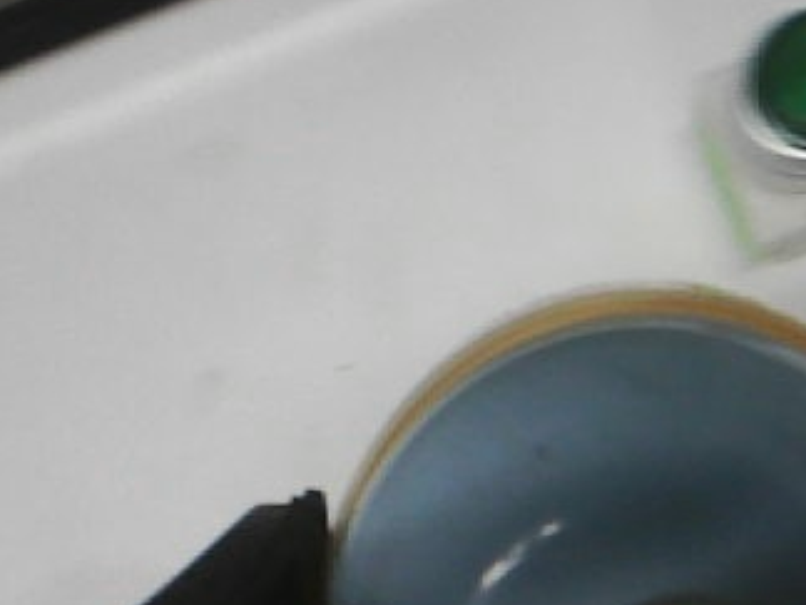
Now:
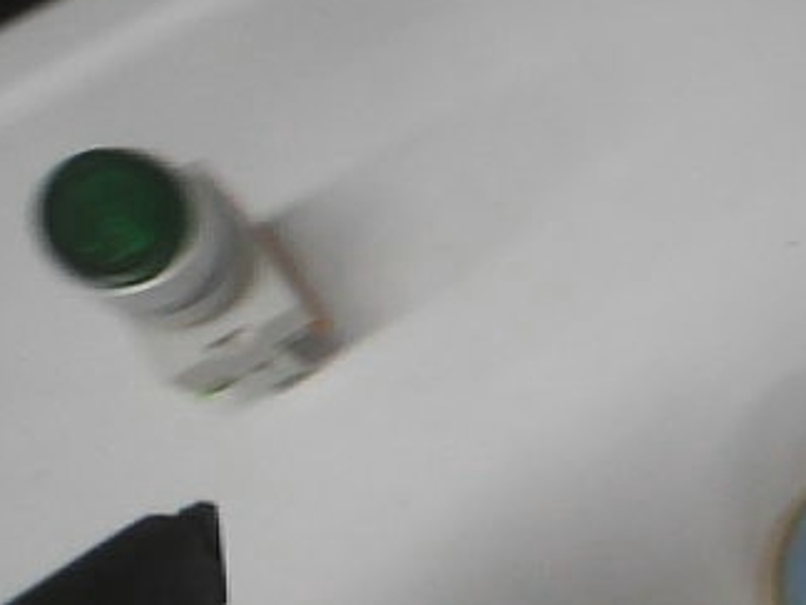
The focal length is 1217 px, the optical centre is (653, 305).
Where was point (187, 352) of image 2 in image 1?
[781, 218]
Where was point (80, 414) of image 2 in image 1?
[605, 247]
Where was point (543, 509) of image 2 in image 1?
out of view
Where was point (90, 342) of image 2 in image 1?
[617, 178]
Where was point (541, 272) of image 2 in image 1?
out of view
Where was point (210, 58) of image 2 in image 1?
out of view
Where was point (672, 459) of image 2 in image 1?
out of view
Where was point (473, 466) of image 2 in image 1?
out of view
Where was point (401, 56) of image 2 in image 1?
out of view
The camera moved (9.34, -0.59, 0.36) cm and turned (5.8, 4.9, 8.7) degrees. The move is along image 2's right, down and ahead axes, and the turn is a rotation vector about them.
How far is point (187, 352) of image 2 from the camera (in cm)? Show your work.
In image 1: (781, 218)
Lens distortion: small
Without the rotation = (781, 218) rotated by (-5.8, -4.9, -8.7) degrees = (671, 331)
Parallax in x = 671 − 187 = 484 px
Pixels from centre = 671 − 653 = 18 px
Depth = (focal length × move right − pixels from centre × move ahead) / parallax = (1217 × 9.34 − 18 × 0.36) / 484 = (11366.78 − 6.48) / 484 = 11360.3 / 484 = 23.5 cm
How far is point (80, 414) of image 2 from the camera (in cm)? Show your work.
In image 1: (605, 247)
Lens distortion: small
Without the rotation = (605, 247) rotated by (-5.8, -4.9, -8.7) degrees = (501, 386)
Parallax in x = 501 − 80 = 421 px
Pixels from centre = 501 − 653 = -152 px
Depth = (focal length × move right − pixels from centre × move ahead) / parallax = (1217 × 9.34 − (-152) × 0.36) / 421 = (11366.78 − (-54.72)) / 421 = 11421.5 / 421 = 27.1 cm
